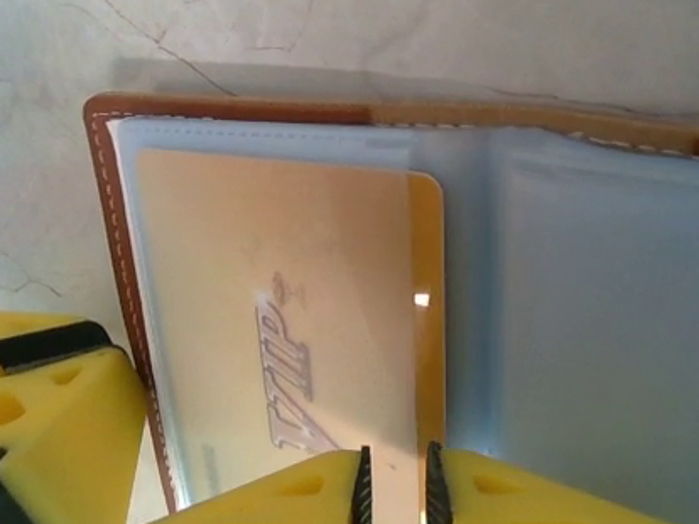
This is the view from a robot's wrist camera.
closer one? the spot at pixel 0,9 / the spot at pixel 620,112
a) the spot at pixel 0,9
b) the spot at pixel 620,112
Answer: b) the spot at pixel 620,112
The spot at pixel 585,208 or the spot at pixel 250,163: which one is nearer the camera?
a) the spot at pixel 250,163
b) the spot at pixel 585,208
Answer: b) the spot at pixel 585,208
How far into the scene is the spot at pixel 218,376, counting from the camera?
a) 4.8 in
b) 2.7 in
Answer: a) 4.8 in
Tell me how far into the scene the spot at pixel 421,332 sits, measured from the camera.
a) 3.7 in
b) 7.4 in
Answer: a) 3.7 in
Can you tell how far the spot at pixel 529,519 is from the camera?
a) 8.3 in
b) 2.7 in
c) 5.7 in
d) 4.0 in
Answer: b) 2.7 in
